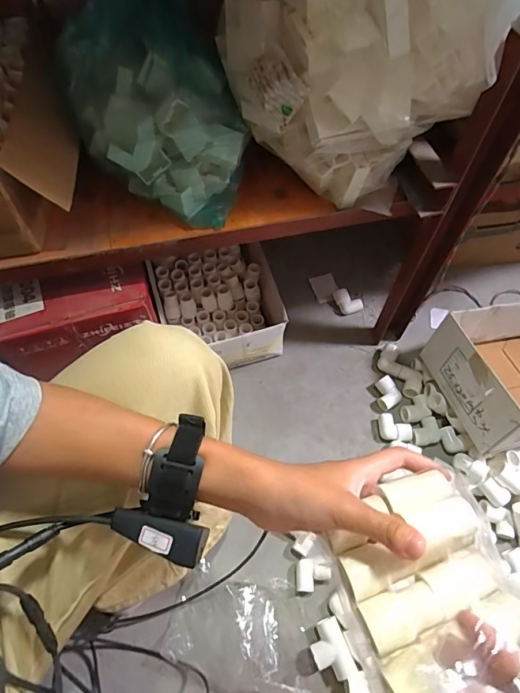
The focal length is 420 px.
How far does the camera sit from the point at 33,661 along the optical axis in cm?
37.1

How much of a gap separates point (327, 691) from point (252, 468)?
20.19 inches

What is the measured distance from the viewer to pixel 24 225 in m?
0.50

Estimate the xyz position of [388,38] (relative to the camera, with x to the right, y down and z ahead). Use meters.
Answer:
(0.120, -0.289, 0.397)

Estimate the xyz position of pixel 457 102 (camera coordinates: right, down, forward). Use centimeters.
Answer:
(21.6, -26.6, 46.2)

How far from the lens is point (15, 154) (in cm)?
47.1

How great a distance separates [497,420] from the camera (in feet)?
2.15

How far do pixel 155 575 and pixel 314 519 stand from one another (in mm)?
367

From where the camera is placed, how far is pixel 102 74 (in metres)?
0.52

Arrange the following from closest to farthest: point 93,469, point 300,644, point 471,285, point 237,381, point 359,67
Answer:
point 93,469 → point 359,67 → point 300,644 → point 237,381 → point 471,285

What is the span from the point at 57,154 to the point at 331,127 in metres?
0.32

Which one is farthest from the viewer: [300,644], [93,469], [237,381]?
[237,381]

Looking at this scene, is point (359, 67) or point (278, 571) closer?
point (359, 67)

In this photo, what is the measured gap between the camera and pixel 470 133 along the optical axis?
487 millimetres

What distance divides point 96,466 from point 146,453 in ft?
0.14

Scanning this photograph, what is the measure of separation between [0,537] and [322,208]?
1.689ft

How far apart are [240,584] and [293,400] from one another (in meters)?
0.32

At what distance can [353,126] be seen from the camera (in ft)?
1.53

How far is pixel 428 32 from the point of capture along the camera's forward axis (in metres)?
0.39

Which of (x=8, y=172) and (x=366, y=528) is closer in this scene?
(x=366, y=528)

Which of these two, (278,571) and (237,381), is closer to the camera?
(278,571)

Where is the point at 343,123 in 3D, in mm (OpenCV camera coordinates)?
(91, -243, 460)

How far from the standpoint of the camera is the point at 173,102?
48.8 centimetres
